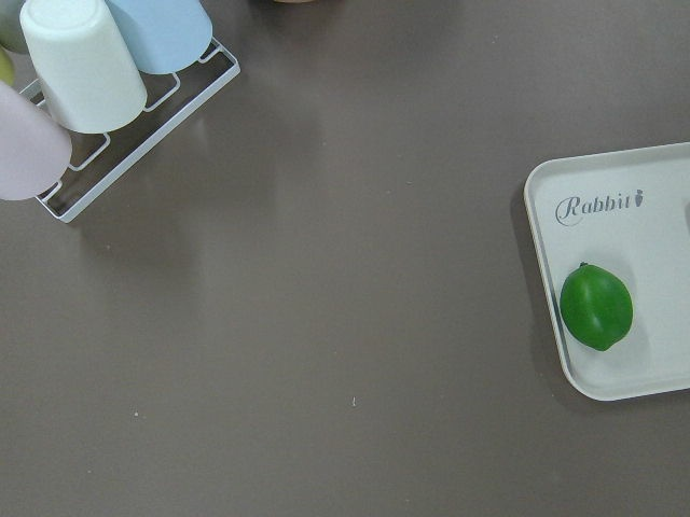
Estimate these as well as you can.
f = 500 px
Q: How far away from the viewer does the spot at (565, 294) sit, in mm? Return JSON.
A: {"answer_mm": 440}
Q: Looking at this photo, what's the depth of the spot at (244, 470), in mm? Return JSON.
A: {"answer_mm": 434}
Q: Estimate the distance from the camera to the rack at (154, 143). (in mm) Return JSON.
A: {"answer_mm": 502}
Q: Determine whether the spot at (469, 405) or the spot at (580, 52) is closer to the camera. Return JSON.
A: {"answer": "spot at (469, 405)"}
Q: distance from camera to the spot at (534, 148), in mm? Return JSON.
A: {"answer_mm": 504}
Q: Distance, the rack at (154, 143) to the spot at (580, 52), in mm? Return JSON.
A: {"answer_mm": 453}
